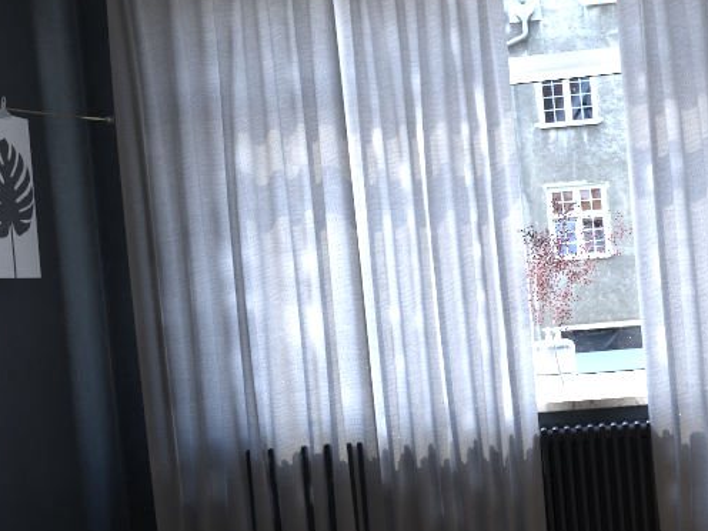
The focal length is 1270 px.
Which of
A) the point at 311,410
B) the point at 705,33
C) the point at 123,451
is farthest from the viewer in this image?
the point at 123,451

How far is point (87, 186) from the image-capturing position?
5.41 metres

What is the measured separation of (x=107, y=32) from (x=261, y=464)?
1.91m

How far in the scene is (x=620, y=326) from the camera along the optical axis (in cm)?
523

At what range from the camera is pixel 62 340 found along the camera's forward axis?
198 inches

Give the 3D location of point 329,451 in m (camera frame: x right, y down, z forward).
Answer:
(-0.10, 0.75, 5.12)

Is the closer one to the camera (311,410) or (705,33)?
(705,33)

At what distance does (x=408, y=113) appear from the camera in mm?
4956

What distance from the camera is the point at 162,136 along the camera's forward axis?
519 cm

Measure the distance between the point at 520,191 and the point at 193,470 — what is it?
5.82ft

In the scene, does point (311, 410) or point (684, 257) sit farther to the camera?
point (311, 410)

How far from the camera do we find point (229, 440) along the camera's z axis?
16.9 feet

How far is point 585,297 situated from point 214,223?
1563 mm

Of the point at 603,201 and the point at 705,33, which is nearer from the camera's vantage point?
the point at 705,33

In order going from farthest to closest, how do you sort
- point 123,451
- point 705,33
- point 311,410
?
1. point 123,451
2. point 311,410
3. point 705,33

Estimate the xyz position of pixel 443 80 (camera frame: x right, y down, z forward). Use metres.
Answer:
(0.35, -0.72, 4.97)

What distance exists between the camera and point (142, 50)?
5.26 m

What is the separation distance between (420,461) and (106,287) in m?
1.54

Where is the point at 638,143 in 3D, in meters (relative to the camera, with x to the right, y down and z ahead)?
(1.10, -0.47, 4.81)

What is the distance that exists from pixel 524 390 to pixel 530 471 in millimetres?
320

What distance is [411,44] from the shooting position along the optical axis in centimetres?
499

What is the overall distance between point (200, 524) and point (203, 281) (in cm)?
99

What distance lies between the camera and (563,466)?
5.06 m
